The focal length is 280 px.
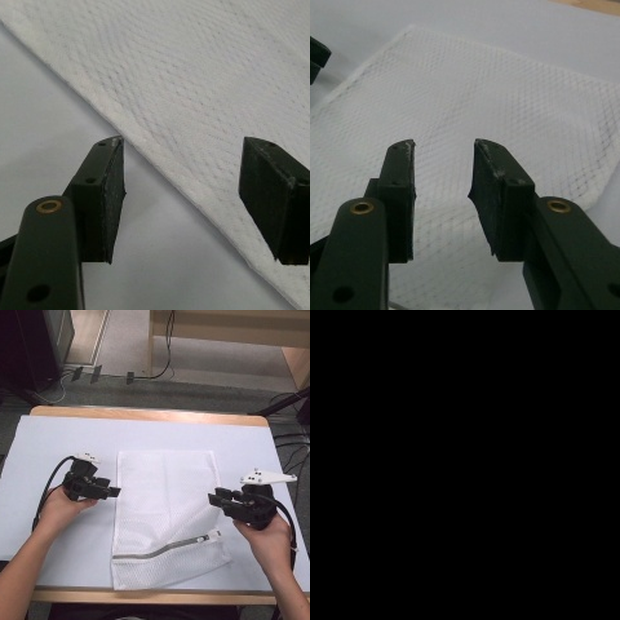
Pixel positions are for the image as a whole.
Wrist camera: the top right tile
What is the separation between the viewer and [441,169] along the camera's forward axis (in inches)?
9.76

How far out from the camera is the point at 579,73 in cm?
30.6

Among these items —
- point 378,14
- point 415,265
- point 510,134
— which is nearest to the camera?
point 415,265

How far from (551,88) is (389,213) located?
0.844ft

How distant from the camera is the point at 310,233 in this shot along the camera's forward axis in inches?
8.56

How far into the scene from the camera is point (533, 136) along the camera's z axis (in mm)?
263

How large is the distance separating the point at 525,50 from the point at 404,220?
0.301 m

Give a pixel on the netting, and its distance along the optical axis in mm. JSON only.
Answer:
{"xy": [491, 123], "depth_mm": 274}

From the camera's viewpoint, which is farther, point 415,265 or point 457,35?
point 457,35

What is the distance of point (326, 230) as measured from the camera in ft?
0.717

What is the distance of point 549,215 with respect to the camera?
2.87 inches

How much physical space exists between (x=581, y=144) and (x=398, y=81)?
0.201m

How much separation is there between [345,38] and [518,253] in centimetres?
40.2

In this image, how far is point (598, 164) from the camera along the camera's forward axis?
0.243m

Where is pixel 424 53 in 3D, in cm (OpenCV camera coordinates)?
(-5.1, -12.5, 34.3)

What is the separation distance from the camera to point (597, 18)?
358 mm

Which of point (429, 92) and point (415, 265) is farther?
point (429, 92)

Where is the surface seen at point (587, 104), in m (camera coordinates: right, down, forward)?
(0.114, -0.048, 0.281)
